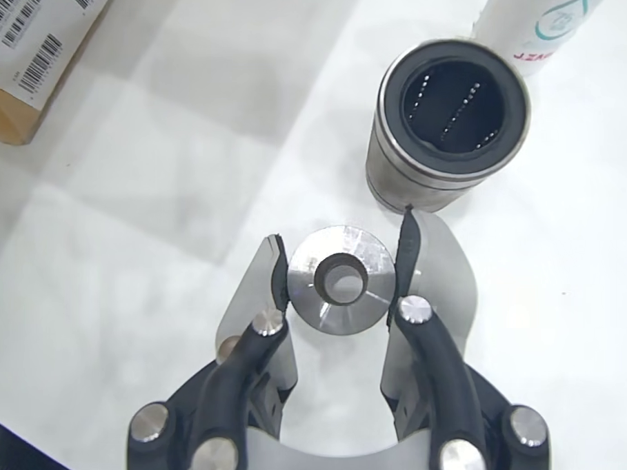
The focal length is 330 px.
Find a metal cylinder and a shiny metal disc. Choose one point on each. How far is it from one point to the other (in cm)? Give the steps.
Metal cylinder: pixel (433, 153), depth ~ 10.6 cm
Shiny metal disc: pixel (341, 272), depth ~ 11.4 cm
Offset in the image plane ~ 5.0 cm
Depth offset = 11.4 - 10.6 = 0.8 cm
Total distance = sqrt(offset in the image plane**2 + depth offset**2) = sqrt(5.0**2 + 0.8**2) = 5.1 cm
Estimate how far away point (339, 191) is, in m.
0.17
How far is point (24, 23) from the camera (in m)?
0.15
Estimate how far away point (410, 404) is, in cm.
8.3
